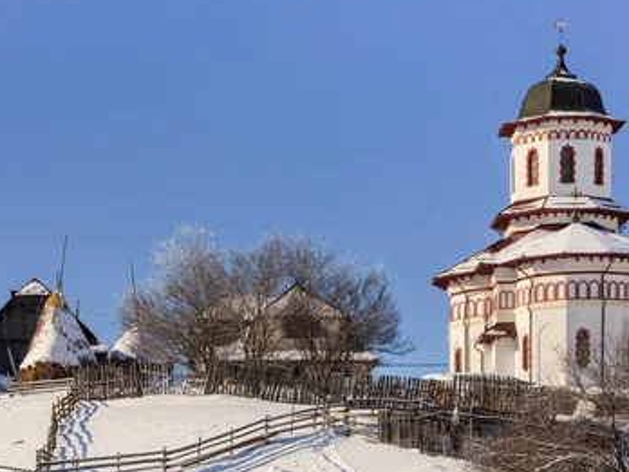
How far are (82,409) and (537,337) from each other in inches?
678

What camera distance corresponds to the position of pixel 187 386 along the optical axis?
49.4m

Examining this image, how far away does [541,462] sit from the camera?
98.0 feet

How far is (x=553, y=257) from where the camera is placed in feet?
176

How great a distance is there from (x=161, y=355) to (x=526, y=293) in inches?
572

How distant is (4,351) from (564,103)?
28.1 meters

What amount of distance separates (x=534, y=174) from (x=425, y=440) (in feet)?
79.1

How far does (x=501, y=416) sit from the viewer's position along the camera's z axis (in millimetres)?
40993

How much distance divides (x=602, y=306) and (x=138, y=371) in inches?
651

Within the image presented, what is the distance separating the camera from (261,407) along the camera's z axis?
44.4 m

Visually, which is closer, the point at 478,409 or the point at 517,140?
the point at 478,409

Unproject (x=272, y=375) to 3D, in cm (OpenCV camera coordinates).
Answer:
(-150, 491, 5350)

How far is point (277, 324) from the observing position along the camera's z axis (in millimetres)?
56550

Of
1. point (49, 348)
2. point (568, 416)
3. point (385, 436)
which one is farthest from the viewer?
point (49, 348)

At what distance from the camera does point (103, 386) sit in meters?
47.8

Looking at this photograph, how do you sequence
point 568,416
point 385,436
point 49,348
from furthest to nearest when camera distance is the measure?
point 49,348, point 385,436, point 568,416

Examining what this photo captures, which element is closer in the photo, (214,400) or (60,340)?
(214,400)

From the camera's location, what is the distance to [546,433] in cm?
3042

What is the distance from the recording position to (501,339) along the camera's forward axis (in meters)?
56.4

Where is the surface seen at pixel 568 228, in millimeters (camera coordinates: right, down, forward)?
(9209, -255, 55689)

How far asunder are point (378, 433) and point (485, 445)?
6.37m

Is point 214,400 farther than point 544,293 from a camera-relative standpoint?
No

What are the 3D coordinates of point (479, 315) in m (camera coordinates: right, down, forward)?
(6.31, 3.04, 58.34)
